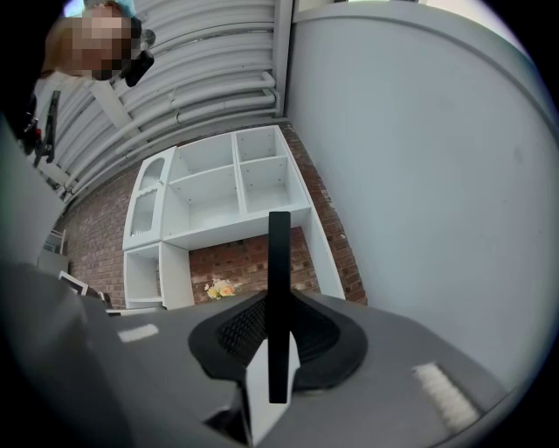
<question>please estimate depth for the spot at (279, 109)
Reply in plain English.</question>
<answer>I'd say 109.6 cm.</answer>
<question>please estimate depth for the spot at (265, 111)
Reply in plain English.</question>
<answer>I'd say 109.5 cm.</answer>
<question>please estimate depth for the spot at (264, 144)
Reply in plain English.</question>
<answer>I'd say 84.0 cm.</answer>
